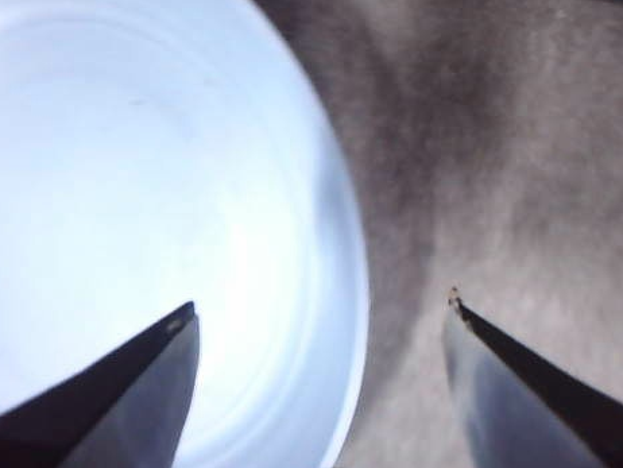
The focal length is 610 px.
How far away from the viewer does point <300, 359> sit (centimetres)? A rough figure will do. 18 centimetres.
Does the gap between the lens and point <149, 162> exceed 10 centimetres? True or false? True.
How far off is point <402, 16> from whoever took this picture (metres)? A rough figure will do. 0.15 metres.
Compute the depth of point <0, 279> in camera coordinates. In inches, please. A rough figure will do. 8 inches.
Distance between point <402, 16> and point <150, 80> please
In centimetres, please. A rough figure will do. 8 centimetres.
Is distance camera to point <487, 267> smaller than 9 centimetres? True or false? False.
